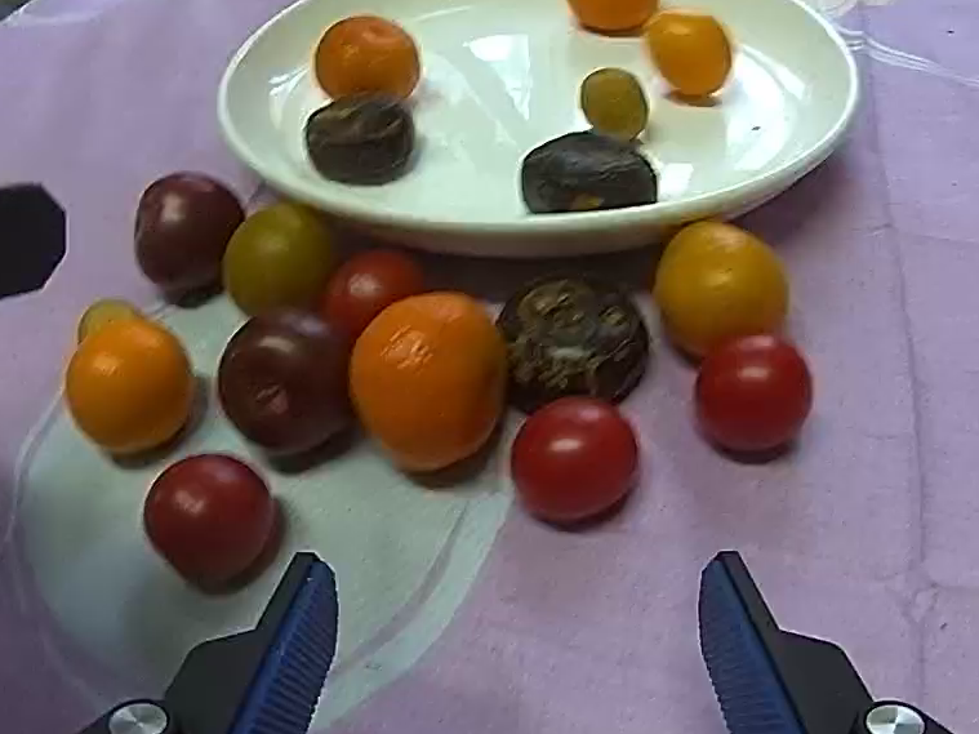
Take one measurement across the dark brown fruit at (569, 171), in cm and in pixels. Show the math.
Actual span ≈ 4.1 cm
Edge pixels: (519, 175), (652, 167)
Span in pixels = √((652 − 519)² + (175 − 167)²) = 133 px
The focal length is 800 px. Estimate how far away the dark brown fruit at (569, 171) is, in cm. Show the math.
Distance = focal length × actual span ÷ span in pixels = 800 × 4.1 ÷ 133 = 24.7 cm
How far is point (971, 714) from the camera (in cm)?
14.1
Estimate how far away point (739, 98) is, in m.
0.310
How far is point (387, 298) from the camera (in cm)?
21.9
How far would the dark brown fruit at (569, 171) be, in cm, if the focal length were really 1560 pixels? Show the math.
Distance = focal length × actual span ÷ span in pixels = 1560 × 4.1 ÷ 133 = 48.1 cm
